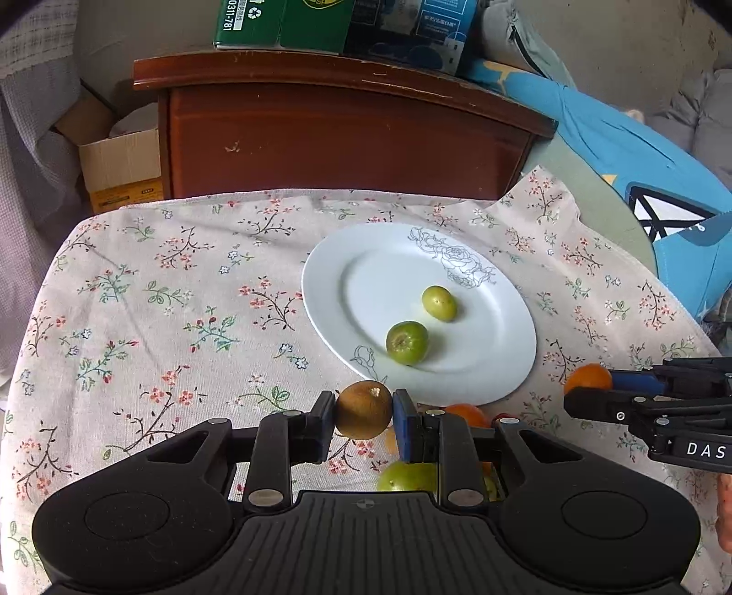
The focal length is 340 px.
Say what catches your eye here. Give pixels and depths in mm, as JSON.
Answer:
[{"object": "cardboard box", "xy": [119, 169], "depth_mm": 329}, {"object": "brown kiwi", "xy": [363, 410], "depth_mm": 148}, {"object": "white plate", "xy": [498, 380], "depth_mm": 235}, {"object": "dark wooden cabinet", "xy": [343, 133], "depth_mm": 309}, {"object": "floral tablecloth", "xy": [160, 298], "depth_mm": 230}]

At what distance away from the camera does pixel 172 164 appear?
0.270 meters

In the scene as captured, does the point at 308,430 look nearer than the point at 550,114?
Yes

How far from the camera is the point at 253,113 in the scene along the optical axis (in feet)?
0.856

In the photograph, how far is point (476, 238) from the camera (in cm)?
38.3

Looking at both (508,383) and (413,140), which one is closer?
(508,383)

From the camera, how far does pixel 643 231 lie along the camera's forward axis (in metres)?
0.280

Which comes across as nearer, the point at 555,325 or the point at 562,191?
the point at 555,325

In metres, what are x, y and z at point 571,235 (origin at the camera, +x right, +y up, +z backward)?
(0.247, 0.099, -0.354)

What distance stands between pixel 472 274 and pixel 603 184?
217 mm

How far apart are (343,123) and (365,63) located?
70 millimetres

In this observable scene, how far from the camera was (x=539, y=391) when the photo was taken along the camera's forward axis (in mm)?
246

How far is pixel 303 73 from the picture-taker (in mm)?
236

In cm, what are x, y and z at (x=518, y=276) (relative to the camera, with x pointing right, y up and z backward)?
(16.8, 4.5, -35.4)

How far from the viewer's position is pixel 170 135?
0.251 meters

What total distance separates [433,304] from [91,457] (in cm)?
26.4

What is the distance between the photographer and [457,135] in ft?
1.148

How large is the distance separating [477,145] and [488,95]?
7.5cm
